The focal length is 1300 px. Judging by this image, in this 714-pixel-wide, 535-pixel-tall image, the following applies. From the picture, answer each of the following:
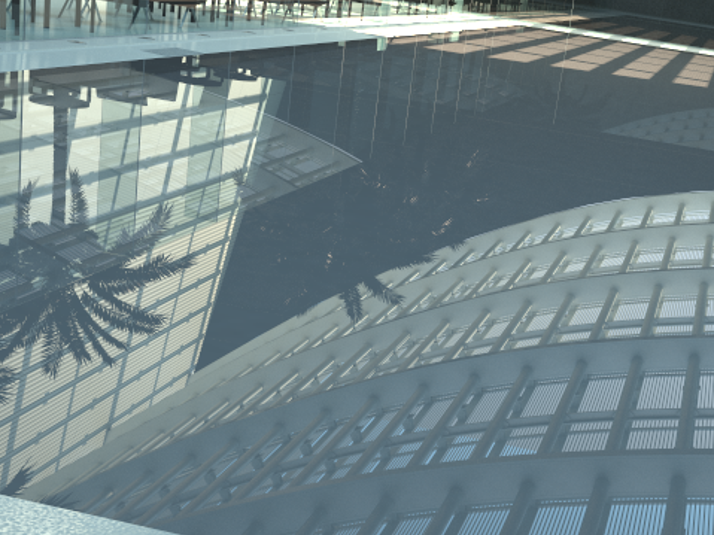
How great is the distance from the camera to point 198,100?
443 inches

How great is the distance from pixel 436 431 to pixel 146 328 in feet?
4.12

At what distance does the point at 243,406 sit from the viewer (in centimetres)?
407

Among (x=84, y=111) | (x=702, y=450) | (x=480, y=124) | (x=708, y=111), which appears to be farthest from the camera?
(x=708, y=111)

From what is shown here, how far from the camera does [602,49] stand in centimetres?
2973

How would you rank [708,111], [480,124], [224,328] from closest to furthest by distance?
[224,328]
[480,124]
[708,111]

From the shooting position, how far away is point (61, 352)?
438cm

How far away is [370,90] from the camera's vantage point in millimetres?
14019

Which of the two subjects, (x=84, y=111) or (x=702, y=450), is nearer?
(x=702, y=450)

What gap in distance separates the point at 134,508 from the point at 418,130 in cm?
830

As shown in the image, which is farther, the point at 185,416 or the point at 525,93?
the point at 525,93

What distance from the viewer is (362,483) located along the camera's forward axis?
11.7ft

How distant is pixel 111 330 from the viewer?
15.4 ft

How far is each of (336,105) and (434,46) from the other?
412 inches

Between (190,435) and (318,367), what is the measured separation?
33.7 inches

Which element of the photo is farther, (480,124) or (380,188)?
(480,124)

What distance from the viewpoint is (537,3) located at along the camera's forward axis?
3841 cm

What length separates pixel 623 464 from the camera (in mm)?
3951

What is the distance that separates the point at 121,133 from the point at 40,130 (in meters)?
0.55

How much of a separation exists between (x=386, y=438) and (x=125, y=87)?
807 centimetres

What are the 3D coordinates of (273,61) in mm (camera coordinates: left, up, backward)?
(951, 2365, -15653)

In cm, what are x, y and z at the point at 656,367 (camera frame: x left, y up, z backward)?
(-118, -39, -506)

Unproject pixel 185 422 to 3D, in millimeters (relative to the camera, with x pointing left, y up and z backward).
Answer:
(507, -462, -3878)
